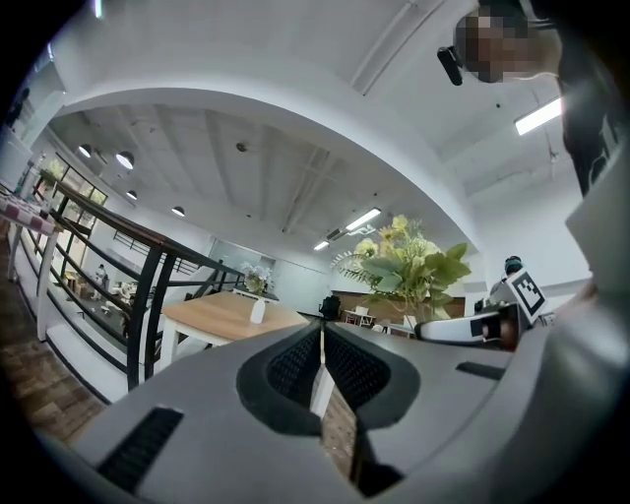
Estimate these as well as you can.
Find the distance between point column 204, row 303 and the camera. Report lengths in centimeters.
Approximately 69.9cm
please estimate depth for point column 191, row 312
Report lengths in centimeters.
Approximately 50.9cm
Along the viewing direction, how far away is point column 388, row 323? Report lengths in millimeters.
Approximately 3273mm
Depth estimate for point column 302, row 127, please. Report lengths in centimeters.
Approximately 99.7cm
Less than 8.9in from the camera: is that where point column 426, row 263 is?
Yes
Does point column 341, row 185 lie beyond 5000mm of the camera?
No
